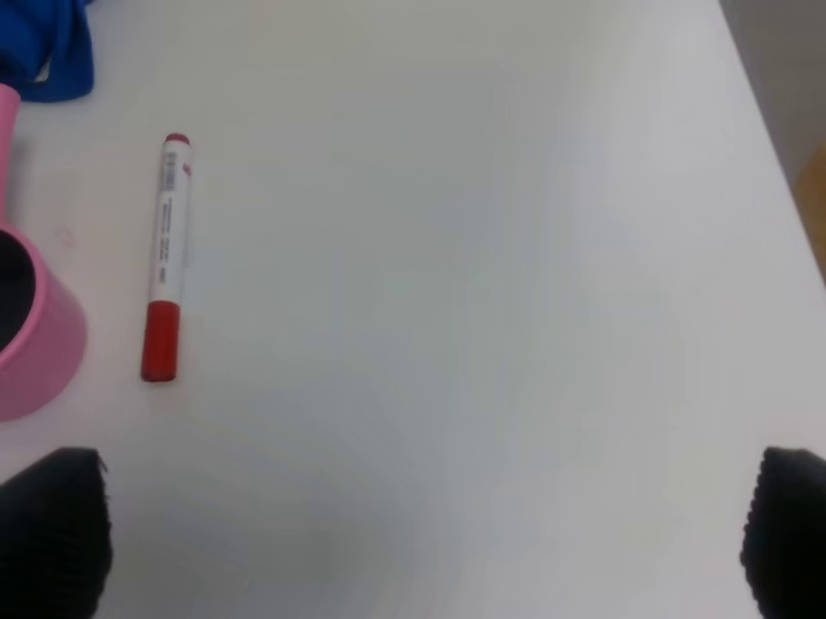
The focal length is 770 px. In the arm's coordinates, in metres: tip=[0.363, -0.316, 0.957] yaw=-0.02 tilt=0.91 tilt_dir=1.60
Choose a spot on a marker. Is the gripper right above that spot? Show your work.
Marker: at (165, 258)
Going straight down, the gripper lands: below the picture
Gap right in the picture ~ -0.140 m
Gap up in the picture ~ 0.185 m
Picture right, in the arm's axes = (cos(yaw), sin(yaw)) = (cos(-0.02), sin(-0.02)) = (1.000, -0.020)
Picture up, in the arm's axes = (-sin(yaw), cos(yaw)) = (0.020, 1.000)
Move = gap right * picture right + gap up * picture up = -0.140 * (1.000, -0.020) + 0.185 * (0.020, 1.000) = (-0.136, 0.188) m
Target = tip + move = (0.363, -0.316) + (-0.136, 0.188) = (0.227, -0.128) m
Length of the move = sqrt((-0.136)**2 + 0.188**2) = 0.232 m
Lined up (within 0.02 m)? 0.232 >= 0.02, so no
